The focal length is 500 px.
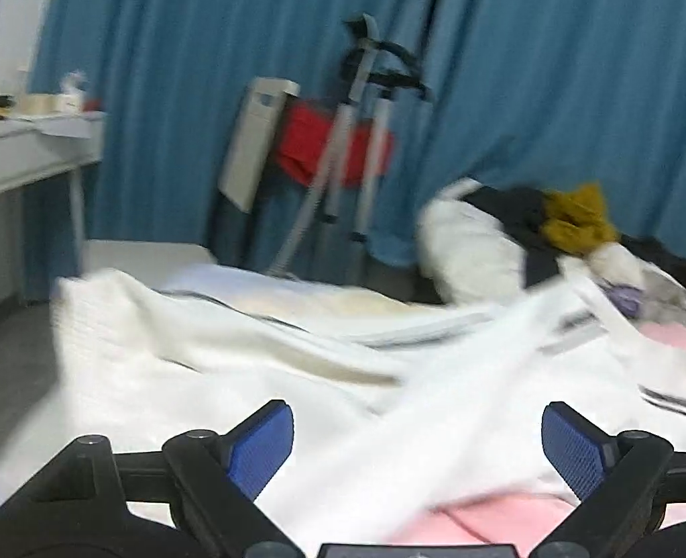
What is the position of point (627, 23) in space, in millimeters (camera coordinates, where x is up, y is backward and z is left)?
(917, -1373, -960)

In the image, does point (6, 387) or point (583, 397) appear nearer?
point (583, 397)

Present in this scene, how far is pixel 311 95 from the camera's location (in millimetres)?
1665

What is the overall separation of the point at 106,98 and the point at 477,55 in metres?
1.400

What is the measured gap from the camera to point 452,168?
167.4 centimetres

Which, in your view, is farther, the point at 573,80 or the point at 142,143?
the point at 142,143

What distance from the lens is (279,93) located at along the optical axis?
4.273 ft

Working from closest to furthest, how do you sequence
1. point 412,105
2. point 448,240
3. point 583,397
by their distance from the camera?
point 583,397 < point 448,240 < point 412,105

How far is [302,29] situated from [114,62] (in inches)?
29.51

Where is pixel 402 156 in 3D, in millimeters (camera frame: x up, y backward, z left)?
(427, -1690, -198)

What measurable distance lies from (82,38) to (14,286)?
103.4 centimetres

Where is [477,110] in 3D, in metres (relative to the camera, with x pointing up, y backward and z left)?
(0.583, -1.599, -0.446)

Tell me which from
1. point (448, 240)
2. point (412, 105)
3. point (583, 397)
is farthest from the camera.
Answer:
point (412, 105)

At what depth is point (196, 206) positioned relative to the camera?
5.973 feet

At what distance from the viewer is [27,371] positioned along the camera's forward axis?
4.922 ft

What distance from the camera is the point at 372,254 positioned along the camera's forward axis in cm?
169.7

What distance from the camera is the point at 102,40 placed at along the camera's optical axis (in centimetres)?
161.2

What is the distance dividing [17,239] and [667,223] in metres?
2.576

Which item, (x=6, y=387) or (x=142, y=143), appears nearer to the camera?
(x=6, y=387)

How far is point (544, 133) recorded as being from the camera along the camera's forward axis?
157.4 cm

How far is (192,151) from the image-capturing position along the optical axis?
1765 mm

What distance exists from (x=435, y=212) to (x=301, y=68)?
704 millimetres

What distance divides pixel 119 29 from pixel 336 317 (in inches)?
63.57
